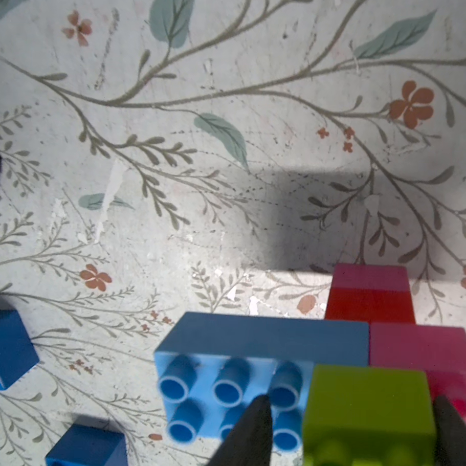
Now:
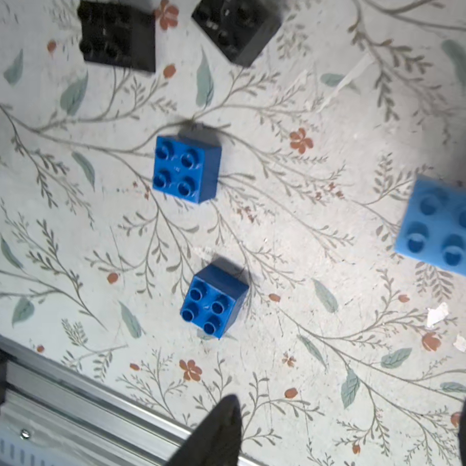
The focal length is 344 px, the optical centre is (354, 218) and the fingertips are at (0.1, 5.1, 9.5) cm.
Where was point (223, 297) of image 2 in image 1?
out of view
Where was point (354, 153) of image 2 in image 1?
[160, 274]
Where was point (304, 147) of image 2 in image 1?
[102, 283]
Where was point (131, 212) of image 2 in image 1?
out of view
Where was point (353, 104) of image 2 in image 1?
[131, 221]
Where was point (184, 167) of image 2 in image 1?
out of view
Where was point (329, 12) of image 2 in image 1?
[46, 125]
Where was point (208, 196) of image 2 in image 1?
[30, 364]
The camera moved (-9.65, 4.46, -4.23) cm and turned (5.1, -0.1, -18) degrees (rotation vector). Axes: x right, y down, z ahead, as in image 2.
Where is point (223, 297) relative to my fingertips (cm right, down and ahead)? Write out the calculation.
Same point in image 1: out of view, so can't triangulate
Estimated depth ≈ 21.8 cm
Right of the camera ≈ -8.3 cm
Down from the camera ≈ 4.7 cm
From the fingertips = (right, down, depth) - fingertips = (-8.3, 4.7, 21.8) - (0.1, 5.1, 9.5) = (-8.4, -0.4, 12.3) cm
Between the fingers? no
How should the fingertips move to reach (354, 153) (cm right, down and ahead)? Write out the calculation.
Same point in image 1: (160, 274)
Lens distortion: small
Without the rotation = (160, 274) rotated by (-5.1, 0.1, 18) degrees = (146, 242)
Disparity in x = 146 - 354 = -208 px
Pixels from centre = 146 - 354 = -208 px
Depth = (focal length * move right - pixels from centre * move ahead) / disparity = (344 * (-9.65) - (-208) * (-4.23)) / (-208) = (-3319.6 - 879.84) / (-208) = -4199.44 / (-208) = 20.2 cm
Right of the camera ≈ 0.0 cm
Down from the camera ≈ -3.5 cm
From the fingertips = (right, down, depth) - fingertips = (0.0, -3.5, 20.2) - (0.1, 5.1, 9.5) = (-0.1, -8.6, 10.7) cm
Between the fingers? no
